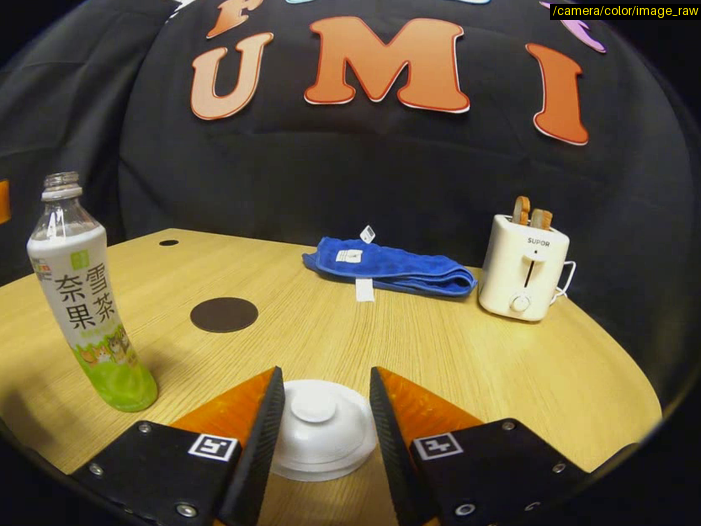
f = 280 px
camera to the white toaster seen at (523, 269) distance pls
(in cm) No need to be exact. 34
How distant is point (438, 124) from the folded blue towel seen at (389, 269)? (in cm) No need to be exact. 36
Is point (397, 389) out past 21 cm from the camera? No.
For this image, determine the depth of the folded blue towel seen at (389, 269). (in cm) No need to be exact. 49
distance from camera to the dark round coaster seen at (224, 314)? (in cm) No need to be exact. 33
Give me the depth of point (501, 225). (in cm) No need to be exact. 37
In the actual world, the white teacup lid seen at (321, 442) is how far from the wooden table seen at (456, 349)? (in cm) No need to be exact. 24
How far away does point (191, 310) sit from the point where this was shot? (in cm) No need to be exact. 32
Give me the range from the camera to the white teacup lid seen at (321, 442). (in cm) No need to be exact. 11
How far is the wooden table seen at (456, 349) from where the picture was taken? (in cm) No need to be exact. 30
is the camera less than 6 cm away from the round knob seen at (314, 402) No.
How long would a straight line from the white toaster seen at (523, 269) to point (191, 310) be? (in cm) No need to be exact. 48
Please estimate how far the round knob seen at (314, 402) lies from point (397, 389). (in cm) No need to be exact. 5
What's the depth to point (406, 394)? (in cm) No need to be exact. 11
